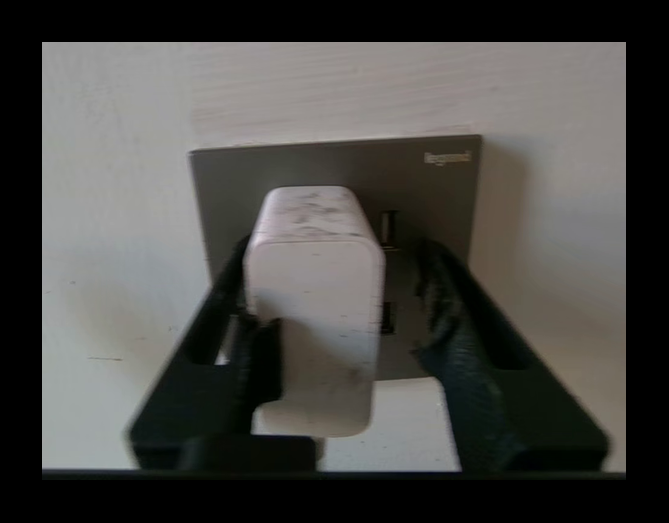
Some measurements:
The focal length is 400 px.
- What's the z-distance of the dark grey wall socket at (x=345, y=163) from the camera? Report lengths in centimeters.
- Around 12.6 cm
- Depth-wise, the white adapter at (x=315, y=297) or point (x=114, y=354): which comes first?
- The white adapter at (x=315, y=297)
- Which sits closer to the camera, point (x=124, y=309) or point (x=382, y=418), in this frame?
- Point (x=124, y=309)
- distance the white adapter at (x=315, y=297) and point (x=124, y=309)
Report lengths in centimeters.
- Around 9.6 cm
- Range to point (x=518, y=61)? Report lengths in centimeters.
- Around 12.2 cm
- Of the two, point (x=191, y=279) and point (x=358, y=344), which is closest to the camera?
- Point (x=358, y=344)
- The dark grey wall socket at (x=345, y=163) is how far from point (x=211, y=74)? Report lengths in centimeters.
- Around 5.0 cm
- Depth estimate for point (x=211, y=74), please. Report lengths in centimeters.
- Around 12.1 cm
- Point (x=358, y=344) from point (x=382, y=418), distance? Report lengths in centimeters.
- Around 9.2 cm
